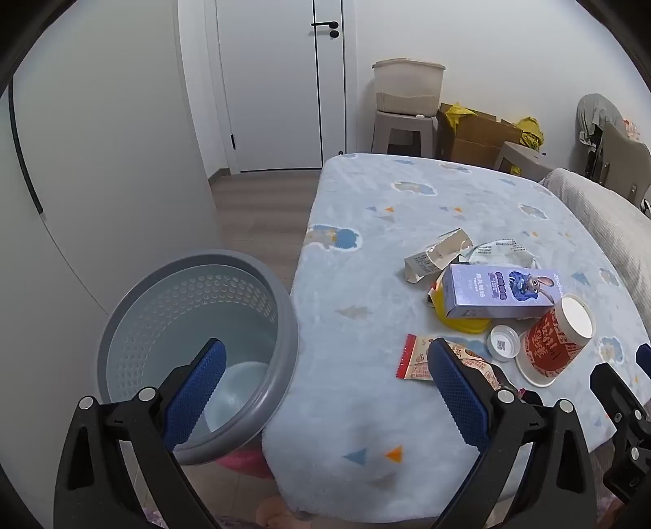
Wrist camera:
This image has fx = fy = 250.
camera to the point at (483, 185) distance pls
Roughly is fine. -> roughly 19 in
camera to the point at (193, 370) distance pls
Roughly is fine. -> roughly 3 in
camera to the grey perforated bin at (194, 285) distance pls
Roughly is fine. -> roughly 13 in
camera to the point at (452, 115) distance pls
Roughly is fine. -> roughly 35 in
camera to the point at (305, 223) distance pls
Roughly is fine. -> roughly 46 in
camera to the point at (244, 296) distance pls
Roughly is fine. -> roughly 13 in
